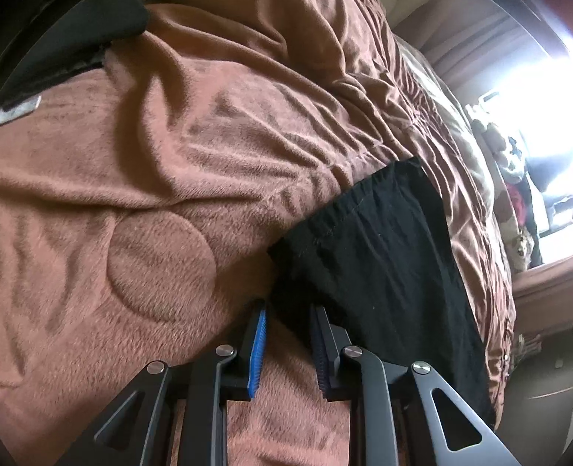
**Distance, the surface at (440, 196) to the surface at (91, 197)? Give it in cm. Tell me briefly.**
~32.3 cm

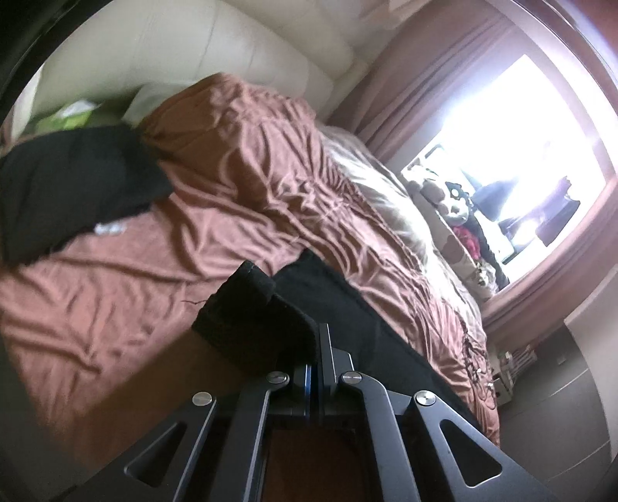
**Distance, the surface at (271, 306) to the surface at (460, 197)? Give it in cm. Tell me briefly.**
~212.5 cm

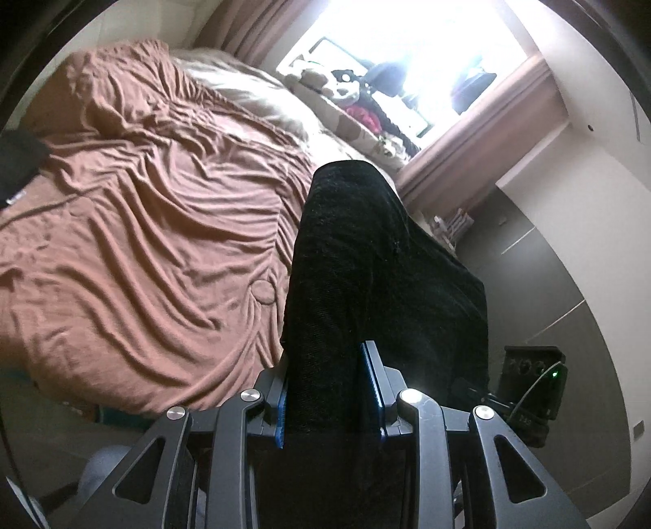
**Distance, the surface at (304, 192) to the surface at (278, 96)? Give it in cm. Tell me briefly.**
~71.0 cm

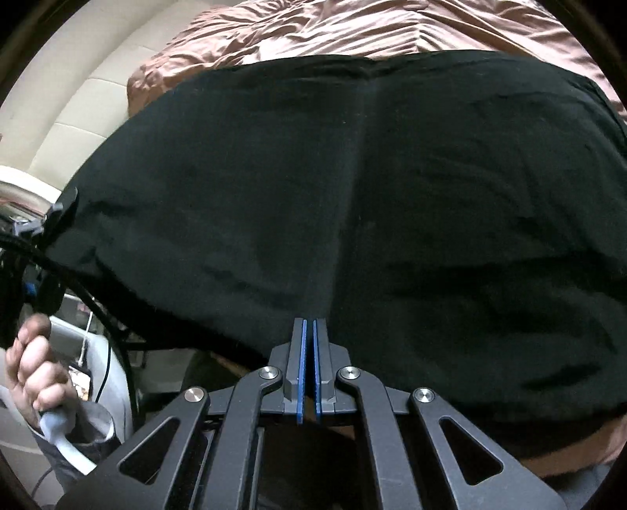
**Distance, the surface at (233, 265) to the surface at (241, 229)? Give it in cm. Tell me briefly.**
~2.7 cm

